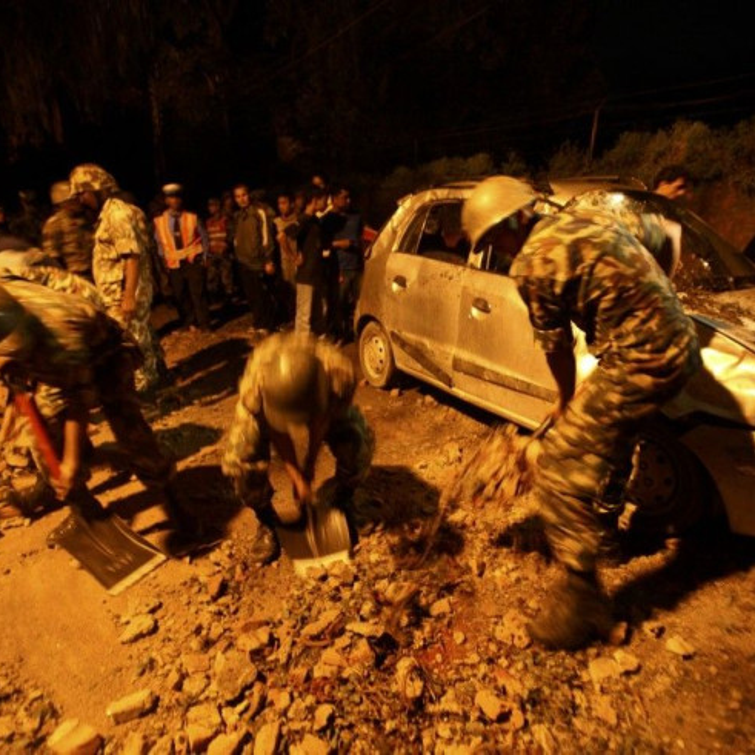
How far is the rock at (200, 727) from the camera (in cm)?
208.8
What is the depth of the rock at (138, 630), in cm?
257.2
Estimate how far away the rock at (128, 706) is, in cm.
216.8
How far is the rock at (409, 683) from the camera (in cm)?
220.9
